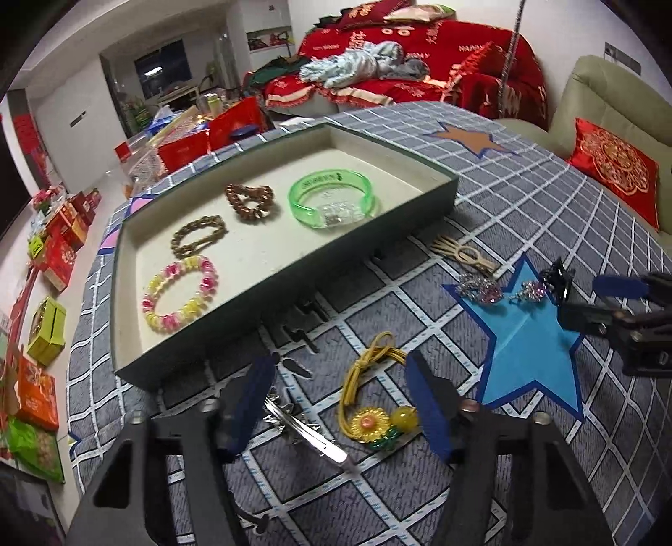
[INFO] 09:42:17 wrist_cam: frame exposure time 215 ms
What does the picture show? Robot grippers reach over a table with a tray of bracelets and scattered hair accessories in a living room.
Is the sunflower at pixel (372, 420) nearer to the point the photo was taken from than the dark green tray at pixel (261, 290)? Yes
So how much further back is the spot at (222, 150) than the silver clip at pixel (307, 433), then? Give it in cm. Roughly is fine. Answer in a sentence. The spot at (222, 150) sits deeper in the scene than the silver clip at pixel (307, 433), by 26 centimeters.
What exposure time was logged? The logged exposure time was 215 ms.
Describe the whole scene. A table with a grey checked cloth holds a shallow tray of bracelets, with hair ties and clips lying around it. Dark gripper fingers with blue tips reach in from the bottom and right edges. Behind the table are a sofa with a red cover, a pale green armchair with a red cushion, and colourful packages on the left.
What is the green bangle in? The shallow tray
